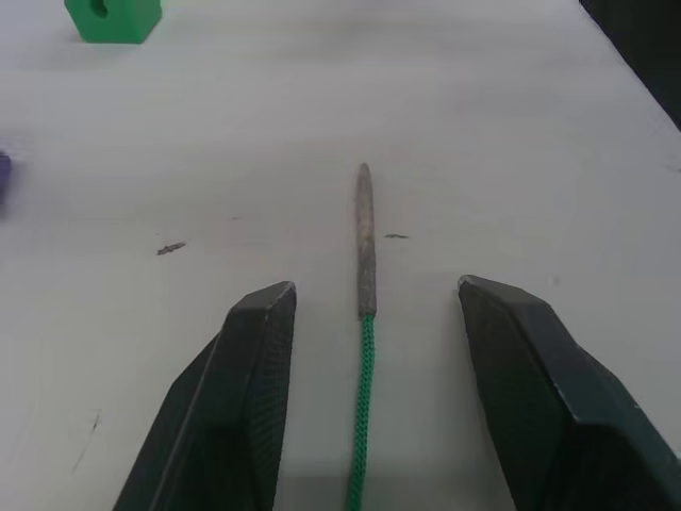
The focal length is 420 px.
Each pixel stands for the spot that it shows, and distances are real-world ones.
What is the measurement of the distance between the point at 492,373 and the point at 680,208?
0.093 meters

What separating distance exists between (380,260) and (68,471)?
0.081 meters

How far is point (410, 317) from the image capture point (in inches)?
3.94

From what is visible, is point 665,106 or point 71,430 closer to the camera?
point 71,430

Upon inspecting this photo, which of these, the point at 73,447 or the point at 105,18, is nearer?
the point at 73,447

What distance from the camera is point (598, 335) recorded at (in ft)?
0.315

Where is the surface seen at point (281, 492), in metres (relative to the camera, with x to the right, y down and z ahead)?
(-0.011, 0.044, 0.078)

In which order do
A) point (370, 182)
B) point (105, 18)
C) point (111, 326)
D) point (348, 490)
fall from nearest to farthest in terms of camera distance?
point (348, 490), point (111, 326), point (370, 182), point (105, 18)

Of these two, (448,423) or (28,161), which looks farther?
(28,161)

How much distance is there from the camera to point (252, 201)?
125 millimetres

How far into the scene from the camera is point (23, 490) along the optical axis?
8.0 cm

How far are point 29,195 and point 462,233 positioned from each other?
0.134 metres

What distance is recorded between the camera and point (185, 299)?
0.105m

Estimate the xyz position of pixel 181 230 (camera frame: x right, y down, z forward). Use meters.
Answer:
(-0.045, -0.007, 0.119)

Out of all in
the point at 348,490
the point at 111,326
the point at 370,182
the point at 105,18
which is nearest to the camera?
the point at 348,490

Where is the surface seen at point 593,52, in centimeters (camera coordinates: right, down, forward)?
(11.1, -8.8, 18.0)

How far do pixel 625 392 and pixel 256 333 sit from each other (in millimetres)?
55

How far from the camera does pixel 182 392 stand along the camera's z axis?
62mm

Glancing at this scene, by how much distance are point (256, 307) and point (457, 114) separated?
11.3 cm

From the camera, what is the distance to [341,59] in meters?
0.176

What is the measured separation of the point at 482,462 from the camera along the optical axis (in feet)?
0.262

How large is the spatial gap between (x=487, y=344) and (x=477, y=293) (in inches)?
0.41

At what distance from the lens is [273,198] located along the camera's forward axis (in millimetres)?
126
